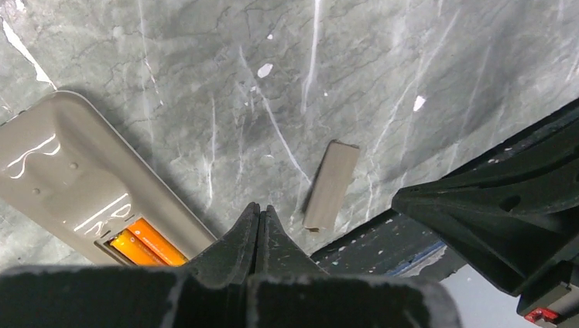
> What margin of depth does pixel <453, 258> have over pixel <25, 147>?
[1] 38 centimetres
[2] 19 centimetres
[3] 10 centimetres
2
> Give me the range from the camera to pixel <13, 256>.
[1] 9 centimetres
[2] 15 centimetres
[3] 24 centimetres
2
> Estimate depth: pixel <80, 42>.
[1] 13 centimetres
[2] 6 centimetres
1
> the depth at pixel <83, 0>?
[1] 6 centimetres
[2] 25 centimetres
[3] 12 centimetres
3
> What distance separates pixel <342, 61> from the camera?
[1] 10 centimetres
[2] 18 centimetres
2
